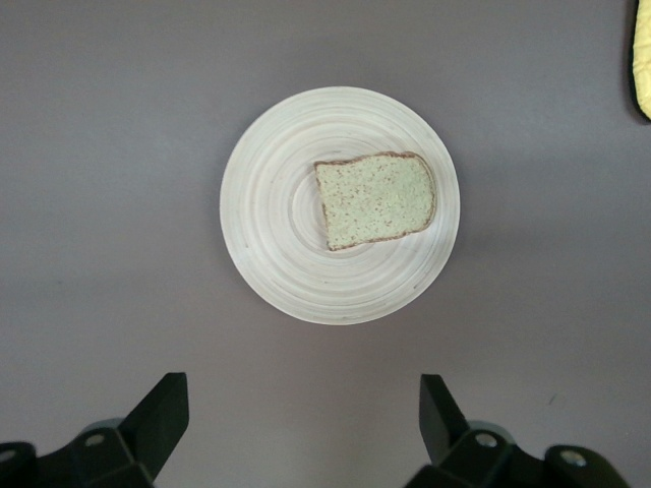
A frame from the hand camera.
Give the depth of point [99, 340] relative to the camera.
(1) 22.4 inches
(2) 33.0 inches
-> 1
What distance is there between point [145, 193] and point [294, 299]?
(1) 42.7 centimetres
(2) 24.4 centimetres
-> 2
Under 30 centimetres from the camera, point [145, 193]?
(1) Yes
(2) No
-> 2
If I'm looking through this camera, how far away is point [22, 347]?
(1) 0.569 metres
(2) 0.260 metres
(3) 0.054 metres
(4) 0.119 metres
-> 1
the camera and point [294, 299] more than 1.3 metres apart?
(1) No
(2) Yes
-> 1
